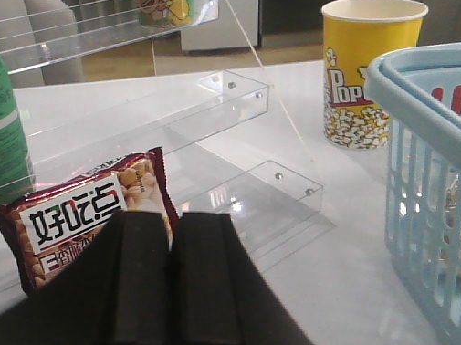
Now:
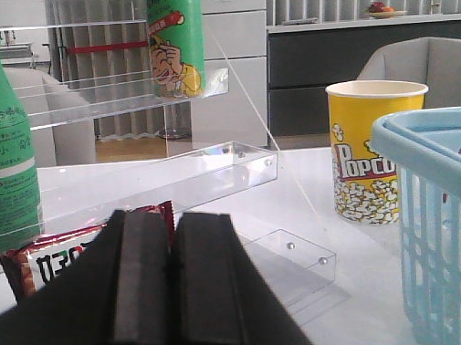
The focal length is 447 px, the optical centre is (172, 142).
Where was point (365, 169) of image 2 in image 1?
[356, 95]
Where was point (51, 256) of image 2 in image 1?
[44, 212]
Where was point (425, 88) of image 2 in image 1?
[425, 9]
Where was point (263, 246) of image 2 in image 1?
[253, 175]
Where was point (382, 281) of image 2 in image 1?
[365, 209]
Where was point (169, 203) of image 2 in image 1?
[159, 149]
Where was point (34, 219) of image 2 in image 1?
[23, 171]
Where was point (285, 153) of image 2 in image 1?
[274, 69]
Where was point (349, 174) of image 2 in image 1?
[340, 100]
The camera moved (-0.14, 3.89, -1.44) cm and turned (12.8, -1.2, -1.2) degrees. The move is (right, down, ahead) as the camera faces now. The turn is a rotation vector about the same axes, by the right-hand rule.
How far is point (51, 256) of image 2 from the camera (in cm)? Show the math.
Match in image 1: (44, 212)
Lens distortion: small
With the camera's turn undone = (44, 212) rotated by (-12.8, 1.2, 1.2) degrees = (44, 316)
Parallax in y = 316 − 256 = 60 px
Pixels from centre = 316 − 142 = 174 px
Depth = (focal length × move down − pixels from centre × move ahead) / parallax = (447 × 3.89 − 174 × (-1.44)) / 60 = (1738.83 − (-250.56)) / 60 = 1989.39 / 60 = 33.2 cm
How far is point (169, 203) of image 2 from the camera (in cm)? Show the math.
Match in image 1: (159, 149)
Lens distortion: small
With the camera's turn undone = (159, 149) rotated by (-12.8, 1.2, 1.2) degrees = (167, 251)
Parallax in y = 251 − 203 = 48 px
Pixels from centre = 251 − 142 = 109 px
Depth = (focal length × move down − pixels from centre × move ahead) / parallax = (447 × 3.89 − 109 × (-1.44)) / 48 = (1738.83 − (-156.96)) / 48 = 1895.79 / 48 = 39.5 cm
